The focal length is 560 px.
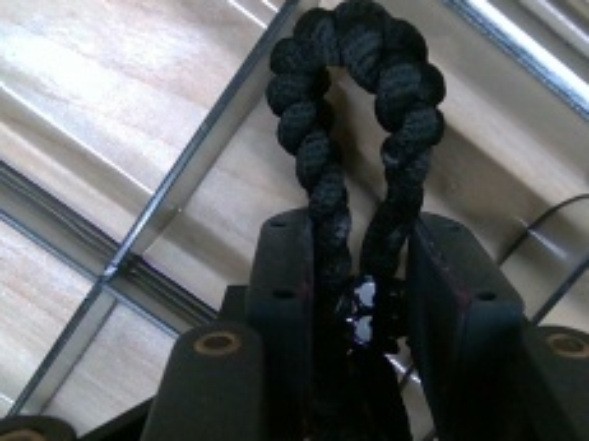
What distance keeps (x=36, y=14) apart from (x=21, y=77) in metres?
0.012

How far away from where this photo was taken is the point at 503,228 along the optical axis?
0.108 metres

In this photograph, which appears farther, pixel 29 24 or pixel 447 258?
pixel 29 24

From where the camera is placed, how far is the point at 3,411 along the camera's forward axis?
0.123 meters

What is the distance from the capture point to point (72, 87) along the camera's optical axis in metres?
0.107

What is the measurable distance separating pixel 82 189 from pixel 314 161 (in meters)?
0.053

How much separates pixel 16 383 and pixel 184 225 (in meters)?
0.053

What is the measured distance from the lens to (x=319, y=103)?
85 millimetres

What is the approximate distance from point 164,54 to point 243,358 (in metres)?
0.063

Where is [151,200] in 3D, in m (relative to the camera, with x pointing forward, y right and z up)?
(0.108, -0.027, 0.004)

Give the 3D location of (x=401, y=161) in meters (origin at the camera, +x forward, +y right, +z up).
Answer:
(0.080, 0.016, 0.008)

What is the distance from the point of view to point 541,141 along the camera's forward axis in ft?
0.341

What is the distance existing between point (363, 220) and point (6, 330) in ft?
0.265

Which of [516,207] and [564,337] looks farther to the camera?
[516,207]

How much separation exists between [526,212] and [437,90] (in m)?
0.043

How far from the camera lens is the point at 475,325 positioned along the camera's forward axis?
72mm

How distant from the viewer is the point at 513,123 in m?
0.104

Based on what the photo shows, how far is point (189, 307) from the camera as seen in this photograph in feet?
0.379

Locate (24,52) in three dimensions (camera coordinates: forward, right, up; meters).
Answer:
(0.107, -0.051, 0.032)

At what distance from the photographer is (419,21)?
10.2 centimetres

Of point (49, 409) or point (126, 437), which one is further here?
point (49, 409)
